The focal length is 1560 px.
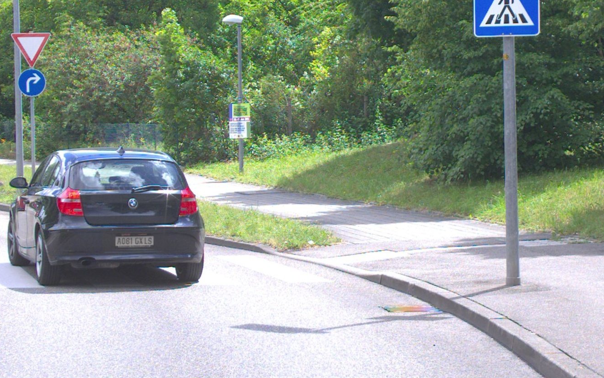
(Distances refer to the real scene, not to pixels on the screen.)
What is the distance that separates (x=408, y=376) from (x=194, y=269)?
20.4ft

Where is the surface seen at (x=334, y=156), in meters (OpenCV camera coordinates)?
(0.75, -0.76, 36.31)

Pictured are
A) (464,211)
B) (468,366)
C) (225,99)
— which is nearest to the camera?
(468,366)

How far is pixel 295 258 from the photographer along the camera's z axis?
19802 millimetres

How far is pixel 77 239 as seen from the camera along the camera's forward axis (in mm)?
15245

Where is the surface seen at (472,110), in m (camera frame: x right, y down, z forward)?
(2.98, -1.37, 27.19)

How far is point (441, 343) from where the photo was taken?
11.8 meters

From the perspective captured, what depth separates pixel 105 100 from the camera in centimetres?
5134

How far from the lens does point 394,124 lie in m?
43.8

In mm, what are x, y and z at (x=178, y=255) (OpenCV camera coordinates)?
(-1213, 653, 15358)

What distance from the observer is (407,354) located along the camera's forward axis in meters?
11.1

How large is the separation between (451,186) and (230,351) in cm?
1645

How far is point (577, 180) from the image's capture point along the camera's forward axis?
24.8m

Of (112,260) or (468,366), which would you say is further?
(112,260)

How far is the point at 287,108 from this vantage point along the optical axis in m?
44.6

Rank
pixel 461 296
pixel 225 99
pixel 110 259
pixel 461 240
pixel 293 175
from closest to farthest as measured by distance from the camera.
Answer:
pixel 461 296
pixel 110 259
pixel 461 240
pixel 293 175
pixel 225 99

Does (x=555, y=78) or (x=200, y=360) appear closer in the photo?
(x=200, y=360)

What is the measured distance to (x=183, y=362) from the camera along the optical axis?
1069cm

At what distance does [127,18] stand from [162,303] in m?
46.5

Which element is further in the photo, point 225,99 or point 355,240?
point 225,99

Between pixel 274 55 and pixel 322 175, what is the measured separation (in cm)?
2785

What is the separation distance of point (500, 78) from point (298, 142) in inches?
670

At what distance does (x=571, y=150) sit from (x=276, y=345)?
1554cm
